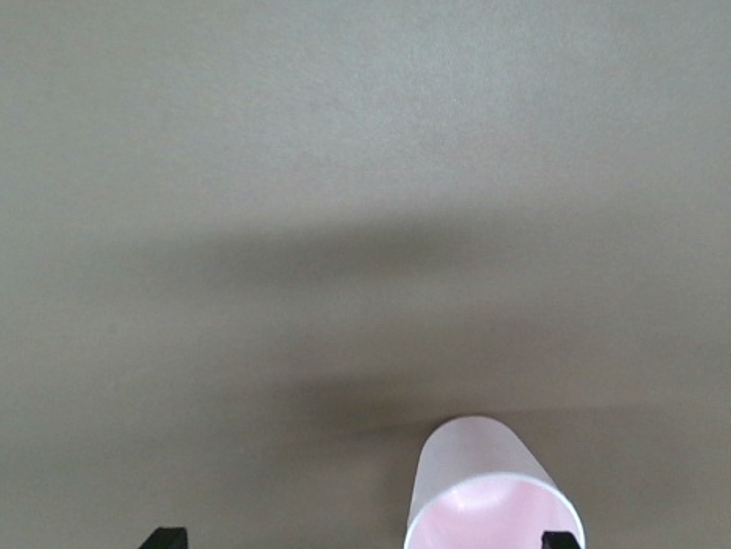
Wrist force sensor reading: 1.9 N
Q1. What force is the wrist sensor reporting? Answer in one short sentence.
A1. The wrist sensor is reporting a force of 1.9 N.

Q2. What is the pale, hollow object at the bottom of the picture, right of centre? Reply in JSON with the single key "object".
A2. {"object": "cup"}

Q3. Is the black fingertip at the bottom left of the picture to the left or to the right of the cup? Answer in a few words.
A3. To the left of it

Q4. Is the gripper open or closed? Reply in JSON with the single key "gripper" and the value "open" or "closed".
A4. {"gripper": "open"}

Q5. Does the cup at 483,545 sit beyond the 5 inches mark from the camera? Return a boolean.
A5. true

